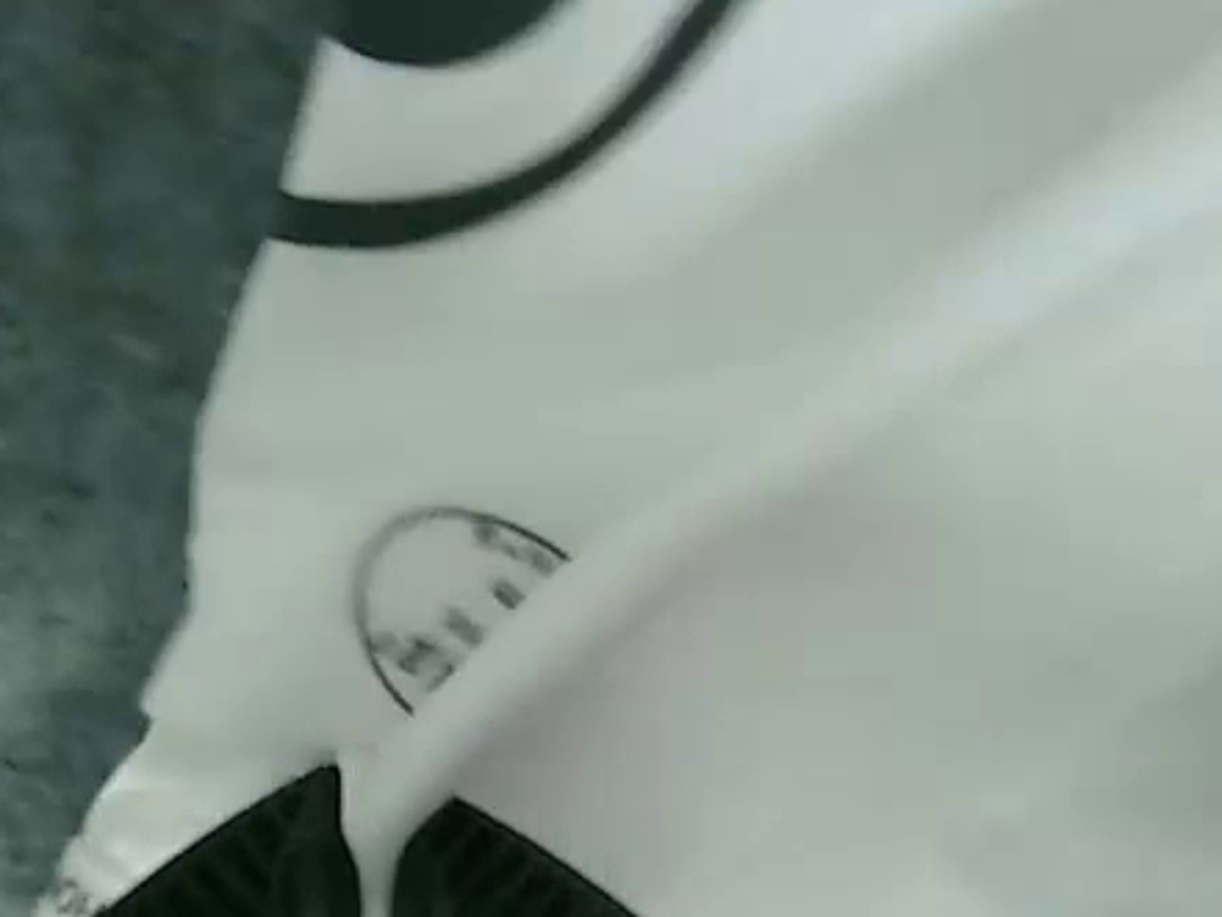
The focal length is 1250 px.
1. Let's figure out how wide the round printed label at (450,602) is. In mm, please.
23 millimetres
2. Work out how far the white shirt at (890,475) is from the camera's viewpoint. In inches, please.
5.5 inches
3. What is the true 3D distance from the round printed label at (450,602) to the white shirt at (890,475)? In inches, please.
2.0 inches
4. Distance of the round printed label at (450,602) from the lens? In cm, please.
14.7 centimetres
